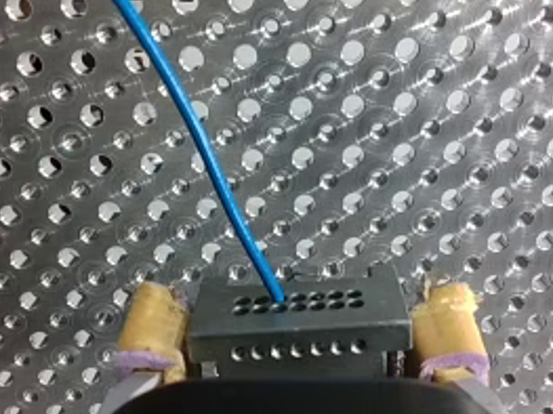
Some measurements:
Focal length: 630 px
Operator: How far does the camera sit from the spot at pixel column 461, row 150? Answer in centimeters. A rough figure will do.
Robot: About 26cm
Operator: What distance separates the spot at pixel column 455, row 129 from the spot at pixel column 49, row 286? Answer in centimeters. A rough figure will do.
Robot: About 19cm
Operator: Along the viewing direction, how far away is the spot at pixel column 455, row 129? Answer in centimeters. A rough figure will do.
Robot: About 26cm
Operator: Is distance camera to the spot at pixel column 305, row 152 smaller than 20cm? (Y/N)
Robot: N
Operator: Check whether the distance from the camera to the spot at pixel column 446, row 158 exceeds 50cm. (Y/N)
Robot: N
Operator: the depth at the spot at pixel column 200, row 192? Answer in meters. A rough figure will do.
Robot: About 0.27m
